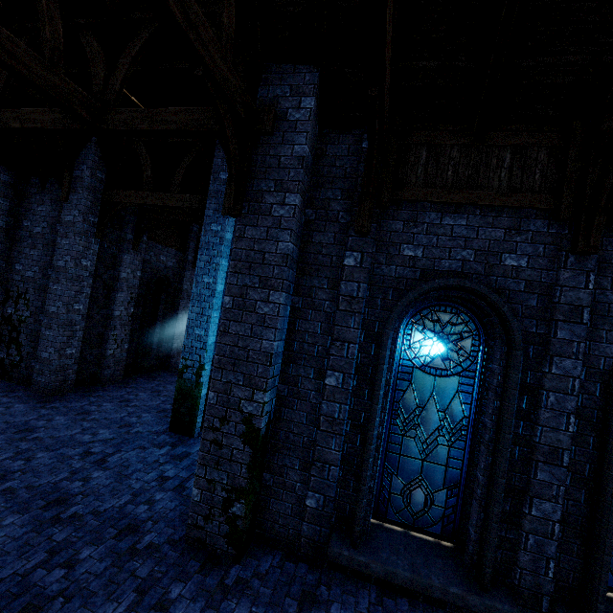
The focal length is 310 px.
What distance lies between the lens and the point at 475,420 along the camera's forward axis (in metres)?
4.80

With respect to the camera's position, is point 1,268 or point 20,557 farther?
point 1,268

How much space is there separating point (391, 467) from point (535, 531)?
1.97 metres

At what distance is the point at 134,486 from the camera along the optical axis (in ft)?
19.9

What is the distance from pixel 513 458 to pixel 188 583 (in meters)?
4.83

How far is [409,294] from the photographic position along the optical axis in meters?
4.53

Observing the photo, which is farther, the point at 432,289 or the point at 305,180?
the point at 305,180

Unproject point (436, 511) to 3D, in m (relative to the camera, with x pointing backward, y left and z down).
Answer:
(-4.86, -2.06, 3.25)

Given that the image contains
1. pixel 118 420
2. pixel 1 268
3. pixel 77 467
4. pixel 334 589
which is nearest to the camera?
pixel 334 589

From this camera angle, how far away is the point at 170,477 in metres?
6.56

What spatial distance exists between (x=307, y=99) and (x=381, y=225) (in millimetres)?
2287

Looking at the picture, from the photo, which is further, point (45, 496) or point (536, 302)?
point (45, 496)

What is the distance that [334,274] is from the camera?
16.6 ft

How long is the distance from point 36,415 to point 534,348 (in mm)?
11560

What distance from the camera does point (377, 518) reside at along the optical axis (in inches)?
199

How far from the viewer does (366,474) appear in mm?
4492

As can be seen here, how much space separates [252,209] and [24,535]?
235 inches

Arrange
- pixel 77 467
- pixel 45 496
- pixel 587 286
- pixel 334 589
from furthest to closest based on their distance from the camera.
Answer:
pixel 77 467 → pixel 45 496 → pixel 334 589 → pixel 587 286

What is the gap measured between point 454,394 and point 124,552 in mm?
5537

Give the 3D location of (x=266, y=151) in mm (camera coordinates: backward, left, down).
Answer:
(-4922, 638, -2484)

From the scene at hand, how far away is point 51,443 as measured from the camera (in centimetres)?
707

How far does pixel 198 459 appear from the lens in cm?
490

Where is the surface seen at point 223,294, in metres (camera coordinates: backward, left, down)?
(-8.81, 2.38, -0.34)
